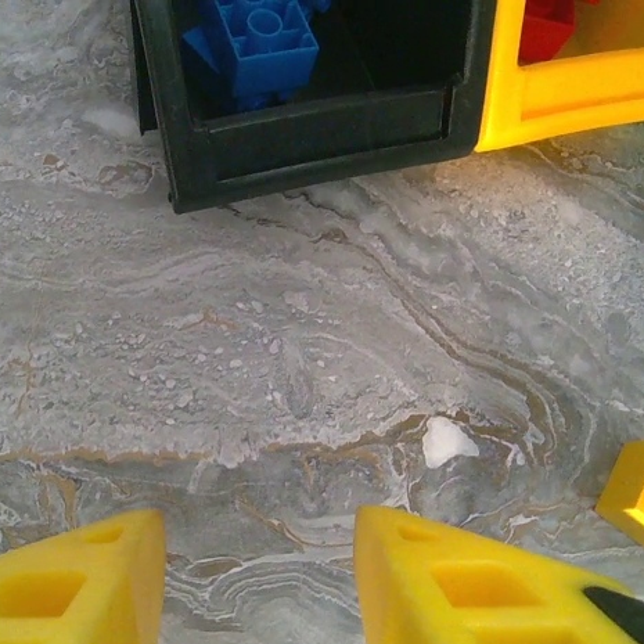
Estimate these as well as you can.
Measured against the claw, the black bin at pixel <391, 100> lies right.
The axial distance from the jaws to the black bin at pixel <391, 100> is 141 mm.
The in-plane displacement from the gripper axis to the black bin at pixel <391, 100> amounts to 48 mm right and 63 mm up.
